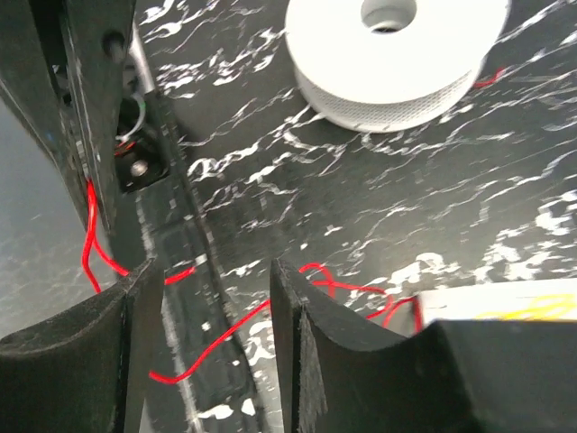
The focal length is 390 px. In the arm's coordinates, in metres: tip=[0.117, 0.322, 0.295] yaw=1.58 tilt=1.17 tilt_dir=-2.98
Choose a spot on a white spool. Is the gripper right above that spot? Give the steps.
White spool: at (387, 54)
Going straight down, the gripper lands at: (314, 305)
Gap right in the image ≈ 0.092 m
Gap up in the image ≈ 0.225 m
Image right, in the arm's axes = (cos(yaw), sin(yaw)) = (cos(1.58), sin(1.58)) = (-0.009, 1.000)
Image up, in the arm's axes = (-sin(yaw), cos(yaw)) = (-1.000, -0.009)
Move = gap right · image right + gap up · image up = 0.092 · (-0.009, 1.000) + 0.225 · (-1.000, -0.009) = (-0.226, 0.090) m
Goal = tip + move = (0.117, 0.322) + (-0.226, 0.090) = (-0.109, 0.412) m
Distance to move = √((-0.226)² + 0.090²) = 0.243 m
Lined up (within 0.02 m)? 0.243 ≥ 0.02, so no
